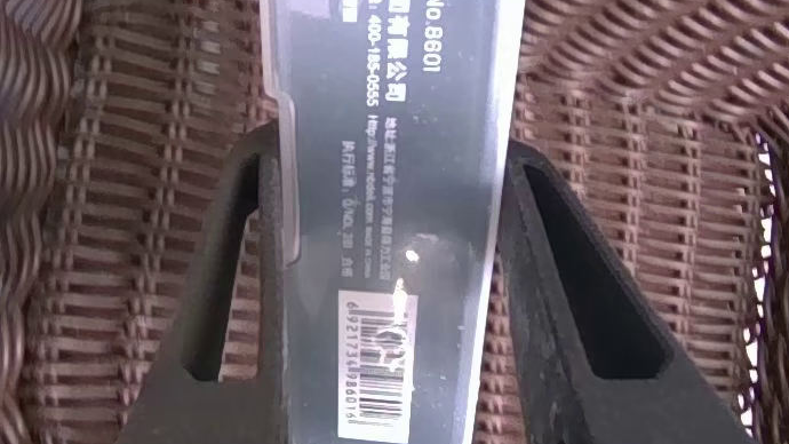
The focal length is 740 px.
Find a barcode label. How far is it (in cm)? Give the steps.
Position in the image: (377, 316)
Edge pixels: (339, 366), (413, 368)
Span in the image = √((413 − 339)² + (368 − 366)²) = 74 px
True span ≈ 1.8 cm
Distance from the camera = focal length × true span / span in the image = 740 × 1.8 / 74 = 18.0 cm
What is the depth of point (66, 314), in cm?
18.1
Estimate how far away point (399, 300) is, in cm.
16.5
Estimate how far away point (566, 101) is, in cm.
23.5
